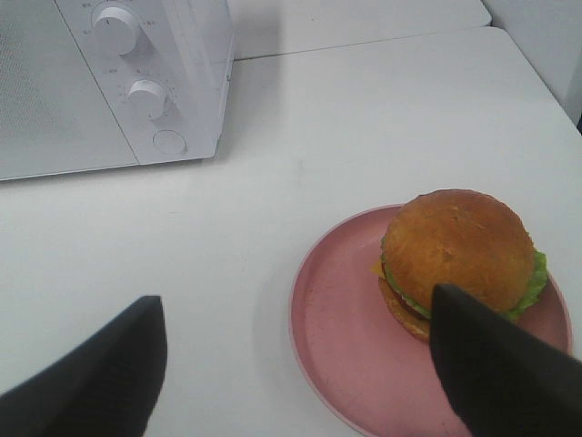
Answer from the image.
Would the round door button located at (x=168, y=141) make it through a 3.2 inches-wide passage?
Yes.

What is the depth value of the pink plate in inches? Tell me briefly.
I'd estimate 13.9 inches.

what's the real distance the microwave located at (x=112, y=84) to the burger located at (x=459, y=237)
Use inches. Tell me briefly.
Just about 14.2 inches.

